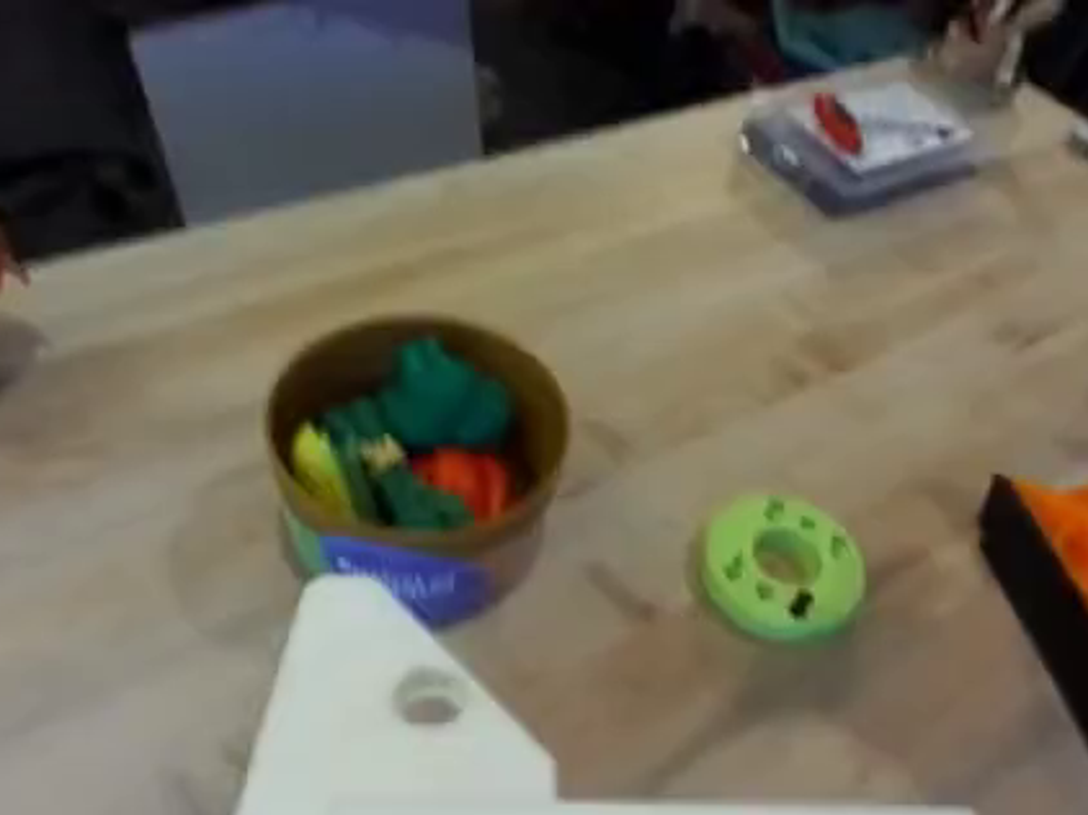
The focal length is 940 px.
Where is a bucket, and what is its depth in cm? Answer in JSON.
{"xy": [449, 571], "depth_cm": 40.7}
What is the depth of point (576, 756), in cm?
43.0
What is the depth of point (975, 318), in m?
0.69
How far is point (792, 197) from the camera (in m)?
0.76
